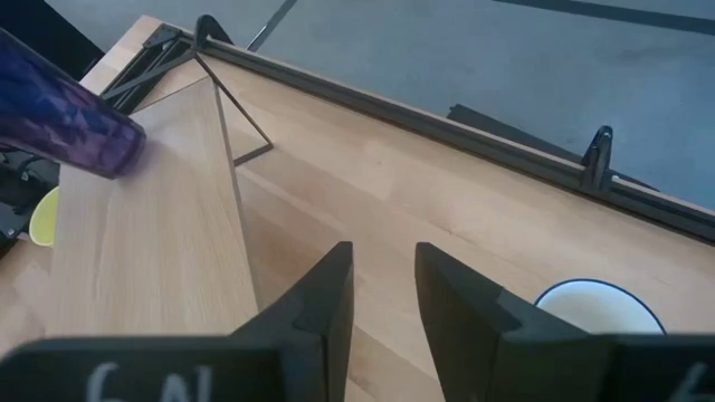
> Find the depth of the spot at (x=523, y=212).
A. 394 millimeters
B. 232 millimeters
A
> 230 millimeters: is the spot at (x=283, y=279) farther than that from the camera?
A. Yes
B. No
A
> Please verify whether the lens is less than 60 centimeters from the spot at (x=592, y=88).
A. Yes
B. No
B
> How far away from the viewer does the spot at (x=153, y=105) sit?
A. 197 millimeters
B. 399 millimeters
B
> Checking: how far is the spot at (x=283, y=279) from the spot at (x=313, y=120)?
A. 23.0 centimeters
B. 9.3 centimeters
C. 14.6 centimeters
A
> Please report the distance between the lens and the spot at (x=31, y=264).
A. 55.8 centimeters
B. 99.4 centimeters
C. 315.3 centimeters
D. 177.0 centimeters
A
